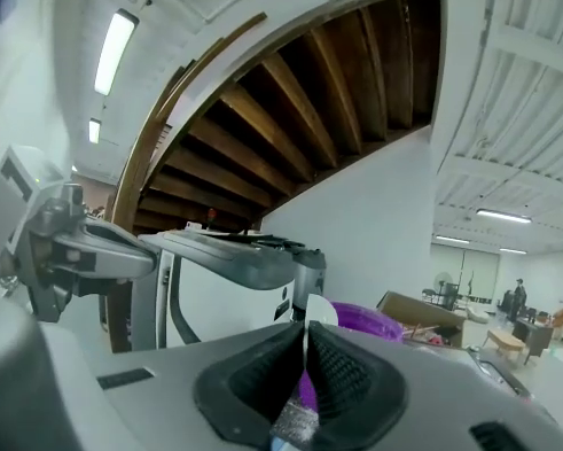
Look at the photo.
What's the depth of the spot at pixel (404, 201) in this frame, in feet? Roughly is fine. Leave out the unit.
5
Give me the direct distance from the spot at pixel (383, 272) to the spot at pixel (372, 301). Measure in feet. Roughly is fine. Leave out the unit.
1
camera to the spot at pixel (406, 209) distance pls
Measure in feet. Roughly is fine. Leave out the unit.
5
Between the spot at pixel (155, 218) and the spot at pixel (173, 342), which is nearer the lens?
spot at pixel (173, 342)
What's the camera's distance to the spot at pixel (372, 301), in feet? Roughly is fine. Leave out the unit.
5
